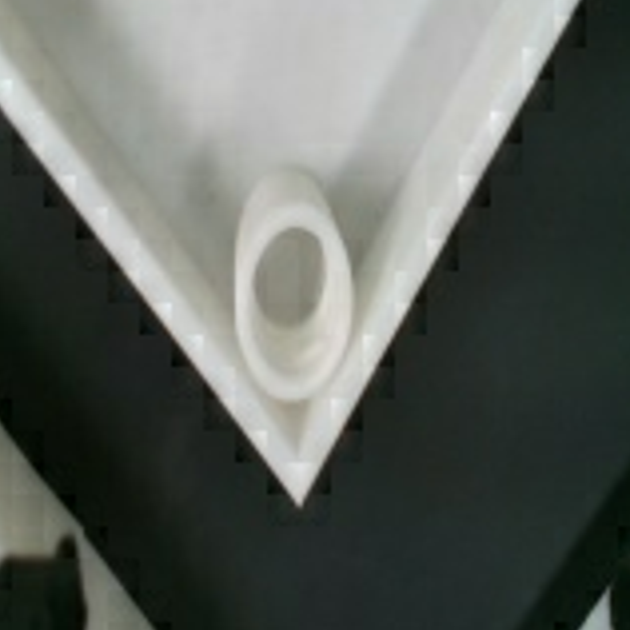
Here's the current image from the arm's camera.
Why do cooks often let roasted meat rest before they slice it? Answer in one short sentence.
Resting helps the meat keep more of its juices when it is cut.

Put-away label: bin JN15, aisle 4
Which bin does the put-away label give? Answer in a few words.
JN15

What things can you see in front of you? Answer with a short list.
white pointed tray-like piece, white hollow tube, dark surface

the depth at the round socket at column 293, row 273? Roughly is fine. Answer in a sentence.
In this image, the depth of the round socket at column 293, row 273 is roughly 199 mm.

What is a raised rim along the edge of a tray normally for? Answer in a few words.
keeping things from falling off

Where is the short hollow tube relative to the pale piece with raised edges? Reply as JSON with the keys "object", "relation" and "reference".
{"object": "short hollow tube", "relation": "in", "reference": "pale piece with raised edges"}

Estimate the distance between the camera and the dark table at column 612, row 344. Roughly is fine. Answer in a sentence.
The depth of the dark table at column 612, row 344 is 221 mm.

